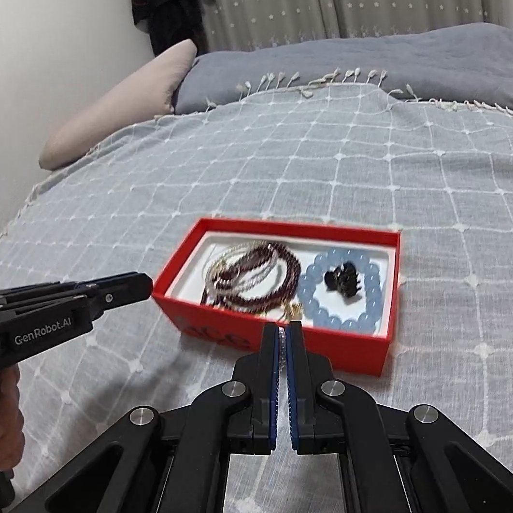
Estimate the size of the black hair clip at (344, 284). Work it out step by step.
Physical size ≈ 2.3 cm
Opposite edges: (336, 267), (351, 297)
Apparent size = √((351 − 336)² + (297 − 267)²) = 34 px
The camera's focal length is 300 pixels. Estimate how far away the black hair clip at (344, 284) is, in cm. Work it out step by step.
Distance from the camera = focal length × physical size ÷ apparent size = 300 × 2.3 ÷ 34 = 20.3 cm
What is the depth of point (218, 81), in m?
0.735
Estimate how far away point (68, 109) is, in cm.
125.2
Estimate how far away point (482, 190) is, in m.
0.300
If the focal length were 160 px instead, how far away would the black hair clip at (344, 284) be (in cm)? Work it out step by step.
Distance from the camera = focal length × physical size ÷ apparent size = 160 × 2.3 ÷ 34 = 10.8 cm
